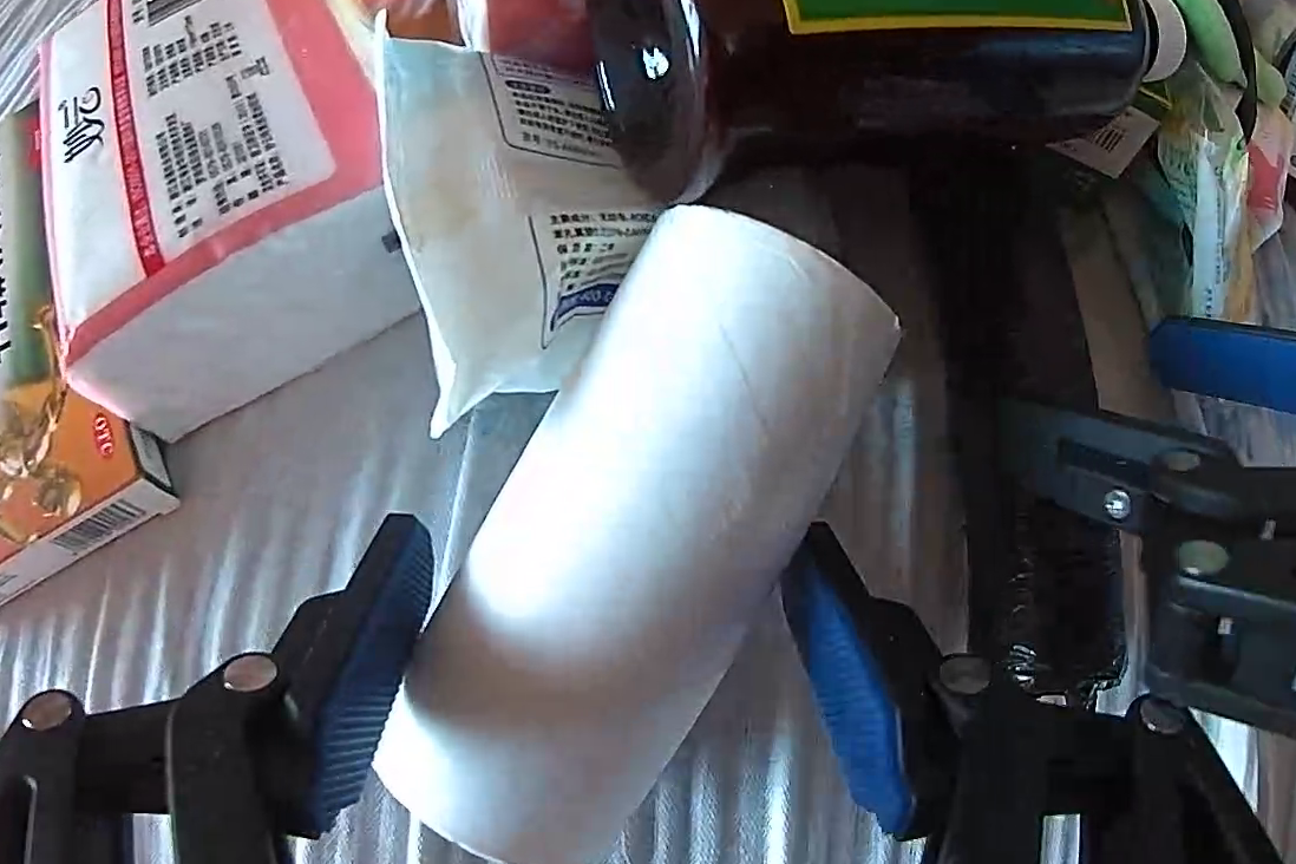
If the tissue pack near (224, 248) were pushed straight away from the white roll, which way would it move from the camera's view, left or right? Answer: left
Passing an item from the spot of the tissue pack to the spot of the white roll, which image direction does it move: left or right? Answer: right
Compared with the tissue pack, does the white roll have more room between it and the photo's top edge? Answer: yes
